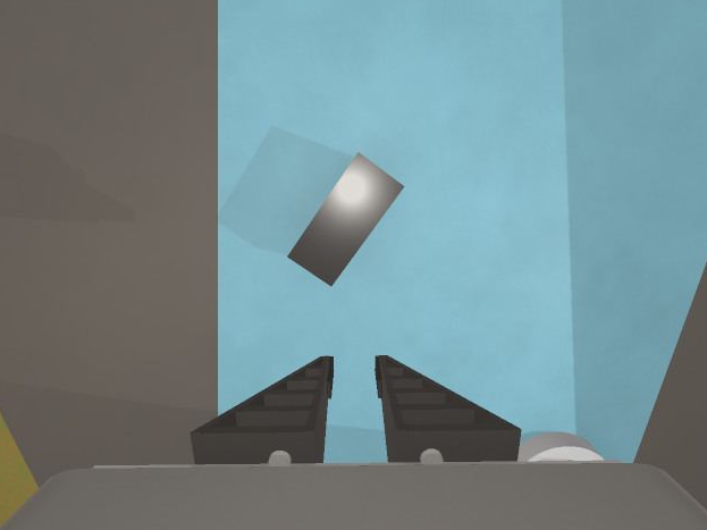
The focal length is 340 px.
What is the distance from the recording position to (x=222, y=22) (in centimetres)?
22.5

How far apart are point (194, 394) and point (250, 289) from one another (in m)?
0.112

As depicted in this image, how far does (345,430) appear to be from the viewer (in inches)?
12.01

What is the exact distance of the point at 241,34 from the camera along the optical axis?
22.7cm

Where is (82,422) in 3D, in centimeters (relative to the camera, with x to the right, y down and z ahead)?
(-24.7, 14.3, 30.3)

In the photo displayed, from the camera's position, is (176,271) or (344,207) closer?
(344,207)

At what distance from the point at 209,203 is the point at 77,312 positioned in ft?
0.487

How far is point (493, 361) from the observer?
288mm

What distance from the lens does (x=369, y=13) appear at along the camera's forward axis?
0.224 metres

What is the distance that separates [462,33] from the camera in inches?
8.96

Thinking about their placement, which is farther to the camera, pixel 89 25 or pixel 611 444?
pixel 611 444

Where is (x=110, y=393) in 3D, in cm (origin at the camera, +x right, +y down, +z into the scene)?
(-21.5, 11.3, 29.6)

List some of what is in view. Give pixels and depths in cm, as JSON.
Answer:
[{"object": "block", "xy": [345, 219], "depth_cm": 20.6}]

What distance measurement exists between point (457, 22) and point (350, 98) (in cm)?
8.6

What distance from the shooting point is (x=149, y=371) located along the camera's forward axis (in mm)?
291

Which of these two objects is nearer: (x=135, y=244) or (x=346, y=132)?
(x=346, y=132)

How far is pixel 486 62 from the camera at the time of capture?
0.232 meters

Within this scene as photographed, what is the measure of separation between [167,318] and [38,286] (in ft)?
0.347
